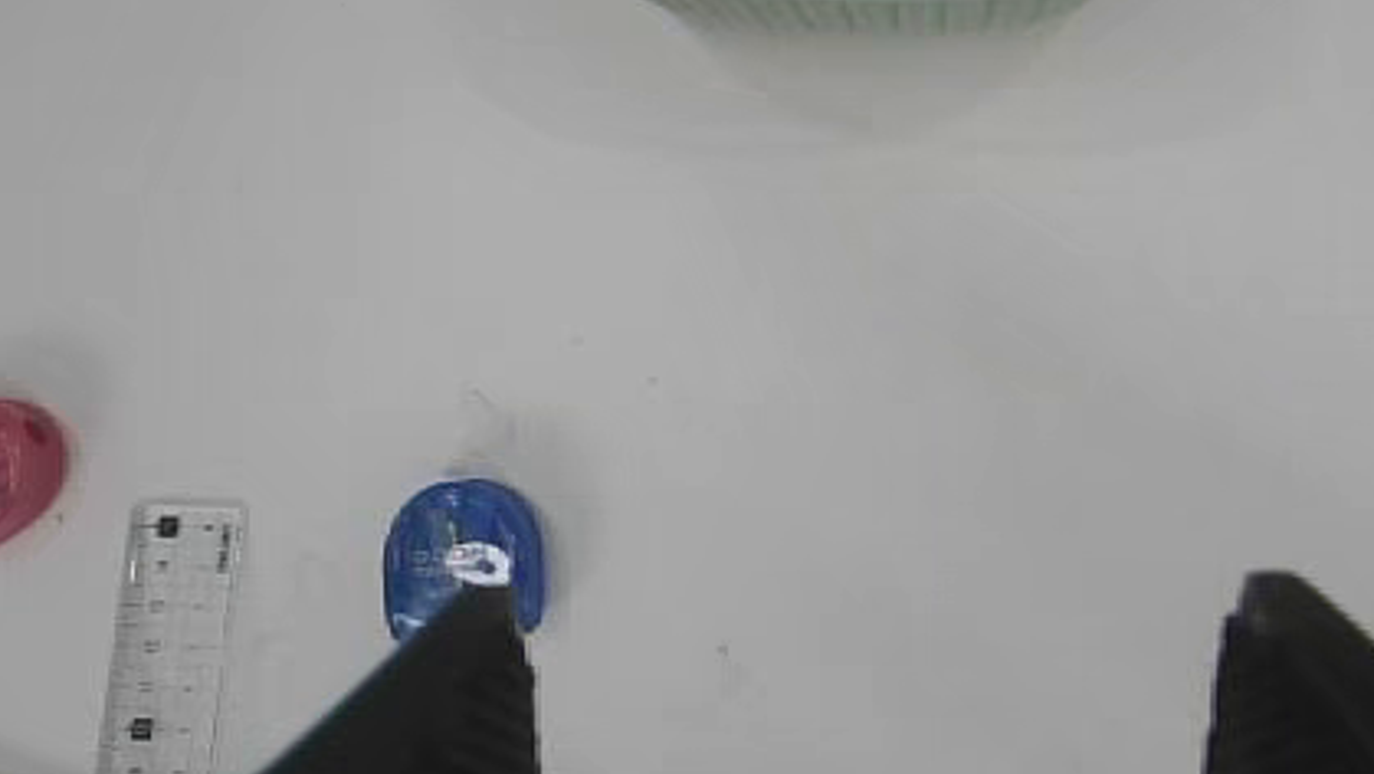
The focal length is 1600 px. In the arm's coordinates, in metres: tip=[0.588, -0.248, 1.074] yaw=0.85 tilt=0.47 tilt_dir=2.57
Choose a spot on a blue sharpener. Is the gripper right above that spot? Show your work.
Blue sharpener: pixel (454, 555)
Spot straight below the gripper: (928, 425)
Offset right in the image: about -0.115 m
Offset up in the image: about -0.031 m
Image right, in the arm's axes = (cos(yaw), sin(yaw)) = (cos(0.85), sin(0.85)) = (0.660, 0.751)
Image up, in the arm's axes = (-sin(yaw), cos(yaw)) = (-0.751, 0.660)
Move = offset right * image right + offset up * image up = -0.115 * (0.660, 0.751) + (-0.031) * (-0.751, 0.660) = (-0.053, -0.107) m
Goal = tip + move = (0.588, -0.248) + (-0.053, -0.107) = (0.535, -0.355) m
Length of the move = sqrt((-0.053)^2 + (-0.107)^2) = 0.119 m
Lined up (within 0.02 m)? 0.119 >= 0.02, so no
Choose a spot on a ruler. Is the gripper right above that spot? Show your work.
Ruler: pixel (165, 667)
Spot straight below the gripper: (928, 425)
Offset right in the image: about -0.193 m
Offset up in the image: about -0.060 m
Image right, in the arm's axes = (cos(yaw), sin(yaw)) = (cos(0.85), sin(0.85)) = (0.660, 0.751)
Image up, in the arm's axes = (-sin(yaw), cos(yaw)) = (-0.751, 0.660)
Move = offset right * image right + offset up * image up = -0.193 * (0.660, 0.751) + (-0.060) * (-0.751, 0.660) = (-0.082, -0.185) m
Goal = tip + move = (0.588, -0.248) + (-0.082, -0.185) = (0.506, -0.433) m
Length of the move = sqrt((-0.082)^2 + (-0.185)^2) = 0.202 m
Lined up (within 0.02 m)? 0.202 >= 0.02, so no
